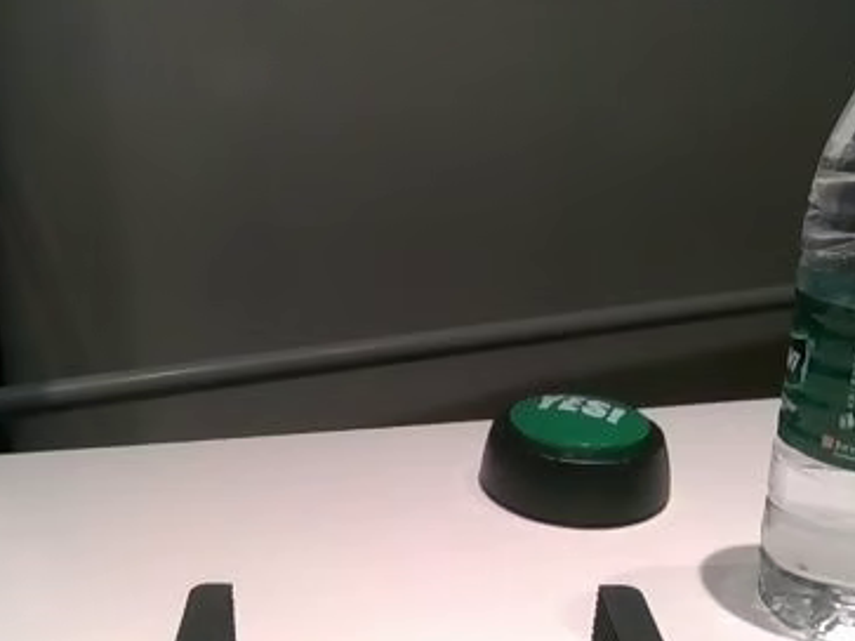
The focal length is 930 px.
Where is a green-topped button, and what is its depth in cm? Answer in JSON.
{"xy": [571, 458], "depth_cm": 39.2}
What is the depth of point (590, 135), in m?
0.954
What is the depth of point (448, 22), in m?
0.868
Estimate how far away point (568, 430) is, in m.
0.403
